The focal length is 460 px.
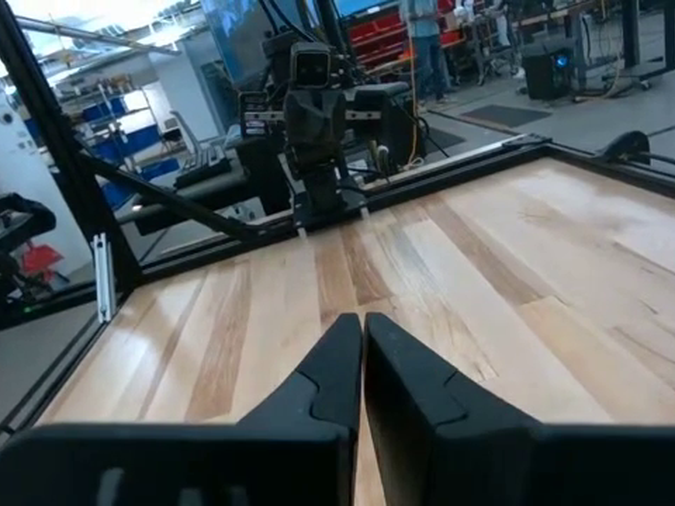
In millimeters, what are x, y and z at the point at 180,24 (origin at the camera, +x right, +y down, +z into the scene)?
(-1312, -1910, 3748)

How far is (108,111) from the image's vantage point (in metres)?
3.69

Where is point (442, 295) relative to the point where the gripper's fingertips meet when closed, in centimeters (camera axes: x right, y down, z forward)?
(9.1, 2.1, 32.1)

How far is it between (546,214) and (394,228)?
0.18m

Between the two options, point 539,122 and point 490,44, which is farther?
point 490,44

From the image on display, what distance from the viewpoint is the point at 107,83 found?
368.3cm

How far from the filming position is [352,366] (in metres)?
0.08

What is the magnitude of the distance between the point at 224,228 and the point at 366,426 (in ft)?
1.64

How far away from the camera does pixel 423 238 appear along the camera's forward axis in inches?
21.82

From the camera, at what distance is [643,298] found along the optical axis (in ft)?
1.15

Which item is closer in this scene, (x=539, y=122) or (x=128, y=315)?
(x=128, y=315)

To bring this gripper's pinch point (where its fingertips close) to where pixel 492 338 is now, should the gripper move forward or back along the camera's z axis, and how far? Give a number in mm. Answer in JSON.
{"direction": "forward", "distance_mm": 249}

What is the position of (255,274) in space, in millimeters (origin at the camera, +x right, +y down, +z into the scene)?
(-110, 29, 604)

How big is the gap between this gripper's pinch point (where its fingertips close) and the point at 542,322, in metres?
0.29

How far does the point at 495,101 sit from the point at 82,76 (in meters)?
3.46

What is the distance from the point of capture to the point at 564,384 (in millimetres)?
298

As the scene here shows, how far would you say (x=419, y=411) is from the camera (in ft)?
0.21

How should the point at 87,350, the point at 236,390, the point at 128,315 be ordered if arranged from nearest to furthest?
the point at 236,390
the point at 87,350
the point at 128,315

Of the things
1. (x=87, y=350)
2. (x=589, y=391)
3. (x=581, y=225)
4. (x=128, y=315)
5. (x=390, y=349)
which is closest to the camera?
(x=390, y=349)

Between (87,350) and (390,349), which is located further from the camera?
(87,350)

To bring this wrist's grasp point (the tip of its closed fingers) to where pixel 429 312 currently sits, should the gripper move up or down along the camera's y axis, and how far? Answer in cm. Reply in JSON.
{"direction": "down", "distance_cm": 3.5}

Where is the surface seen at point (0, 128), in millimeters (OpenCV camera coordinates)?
(-2233, -825, 2912)

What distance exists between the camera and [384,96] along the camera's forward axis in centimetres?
57.9

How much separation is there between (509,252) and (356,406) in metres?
0.44

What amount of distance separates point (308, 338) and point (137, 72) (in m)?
4.02

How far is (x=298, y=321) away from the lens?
46.5 centimetres

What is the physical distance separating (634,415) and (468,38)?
4326mm
